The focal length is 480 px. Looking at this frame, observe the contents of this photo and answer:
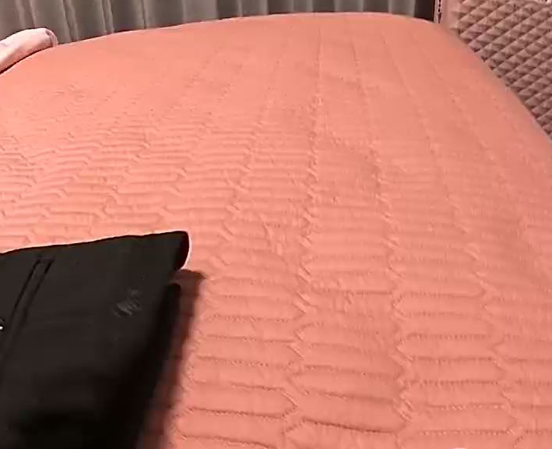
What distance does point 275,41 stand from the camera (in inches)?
33.54

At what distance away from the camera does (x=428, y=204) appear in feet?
1.296

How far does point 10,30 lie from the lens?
1.478m

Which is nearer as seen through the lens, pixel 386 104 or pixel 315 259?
pixel 315 259

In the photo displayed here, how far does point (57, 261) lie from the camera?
1.044 ft

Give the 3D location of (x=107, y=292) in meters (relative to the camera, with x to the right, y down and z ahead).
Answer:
(-0.106, 0.039, 0.288)

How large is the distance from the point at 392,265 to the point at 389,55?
1.758ft

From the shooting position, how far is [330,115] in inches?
21.69

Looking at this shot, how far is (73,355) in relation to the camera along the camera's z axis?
0.245 metres

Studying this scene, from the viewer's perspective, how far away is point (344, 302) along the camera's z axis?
304 millimetres

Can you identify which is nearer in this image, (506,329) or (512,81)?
(506,329)

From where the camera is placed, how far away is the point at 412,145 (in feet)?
1.597

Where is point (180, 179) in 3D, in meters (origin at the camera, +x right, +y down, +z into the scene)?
(-0.090, -0.044, 0.454)

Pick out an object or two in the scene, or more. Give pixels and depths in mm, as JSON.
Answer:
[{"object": "pink suitcase", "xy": [511, 36], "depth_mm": 1027}, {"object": "bed", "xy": [371, 213], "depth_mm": 387}, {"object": "pants", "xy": [5, 345], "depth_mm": 255}]

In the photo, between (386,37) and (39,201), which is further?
(386,37)

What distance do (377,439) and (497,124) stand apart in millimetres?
460

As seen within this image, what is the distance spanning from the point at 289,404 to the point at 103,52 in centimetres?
93.0

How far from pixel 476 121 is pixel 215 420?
1.543ft
